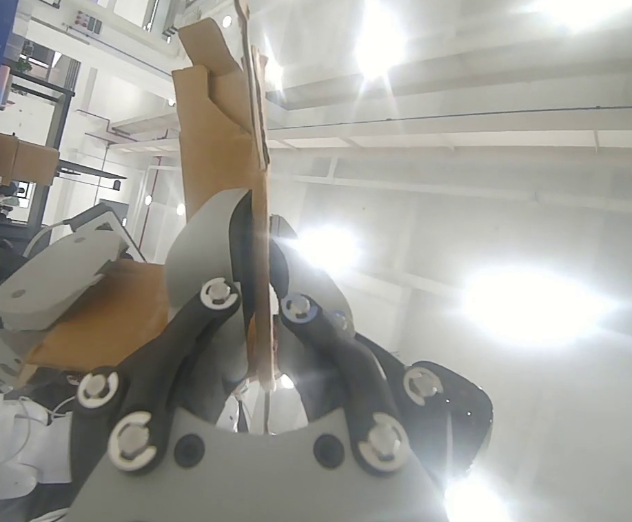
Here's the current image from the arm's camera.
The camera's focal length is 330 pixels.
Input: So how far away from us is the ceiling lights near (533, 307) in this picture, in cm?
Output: 636.7 cm, roughly.
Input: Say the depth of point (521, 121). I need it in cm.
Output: It's 494.1 cm away.
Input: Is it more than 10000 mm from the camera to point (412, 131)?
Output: No.
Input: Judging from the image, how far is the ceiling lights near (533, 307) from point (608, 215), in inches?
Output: roughly 75.8 in
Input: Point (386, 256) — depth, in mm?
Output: Its depth is about 8014 mm.
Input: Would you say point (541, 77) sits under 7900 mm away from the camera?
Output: Yes.
